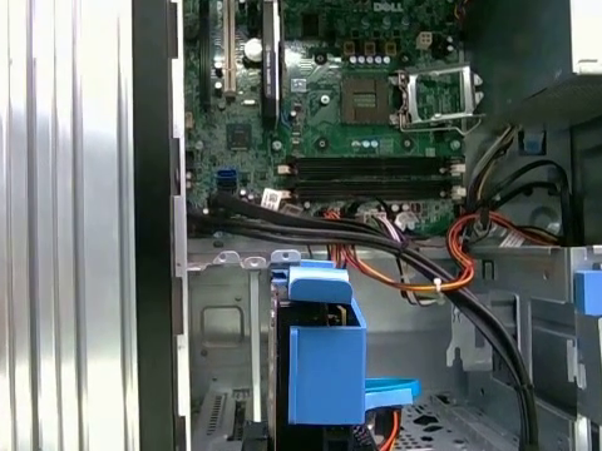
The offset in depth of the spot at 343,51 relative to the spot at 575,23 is 13.0 cm.
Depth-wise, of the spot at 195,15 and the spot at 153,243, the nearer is the spot at 153,243.
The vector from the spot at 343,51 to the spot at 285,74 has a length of 5.4 cm.
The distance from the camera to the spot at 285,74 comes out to 43.4 cm.
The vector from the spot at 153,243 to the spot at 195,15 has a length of 25.1 cm.
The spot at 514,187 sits 45.9 cm from the camera.
